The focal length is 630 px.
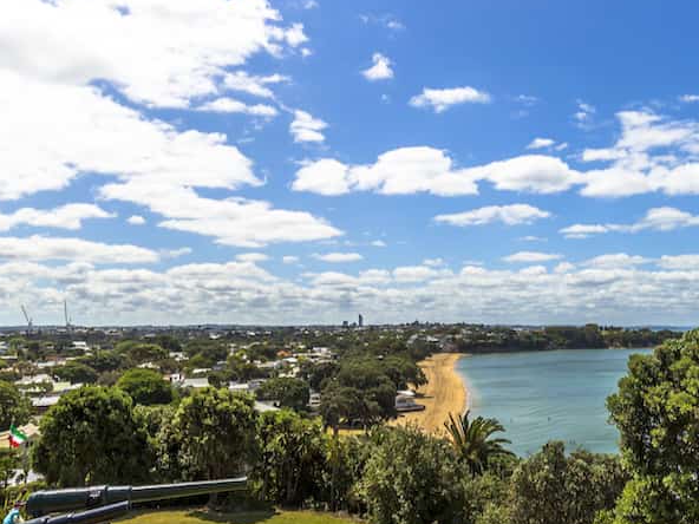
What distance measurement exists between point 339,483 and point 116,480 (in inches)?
434

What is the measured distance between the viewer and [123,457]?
36404mm

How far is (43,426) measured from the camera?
36.8 m

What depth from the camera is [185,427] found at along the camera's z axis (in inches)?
1370

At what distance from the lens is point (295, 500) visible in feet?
112

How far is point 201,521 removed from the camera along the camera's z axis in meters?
29.2

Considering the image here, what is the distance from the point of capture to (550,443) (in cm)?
2414

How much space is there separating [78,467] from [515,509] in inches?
896

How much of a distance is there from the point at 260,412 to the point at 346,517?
7.82 m

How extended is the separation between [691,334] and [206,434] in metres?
25.1

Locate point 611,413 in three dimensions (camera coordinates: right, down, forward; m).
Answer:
(6.88, 4.03, 15.39)

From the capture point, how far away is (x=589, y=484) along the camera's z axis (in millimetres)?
22977

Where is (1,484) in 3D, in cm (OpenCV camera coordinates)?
(-1832, 1260, 4236)

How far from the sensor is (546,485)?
22903 millimetres

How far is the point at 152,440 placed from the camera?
37.1 m

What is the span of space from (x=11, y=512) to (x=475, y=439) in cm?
2150

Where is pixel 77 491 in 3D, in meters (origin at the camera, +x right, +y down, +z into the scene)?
(-6.01, 5.50, 17.44)
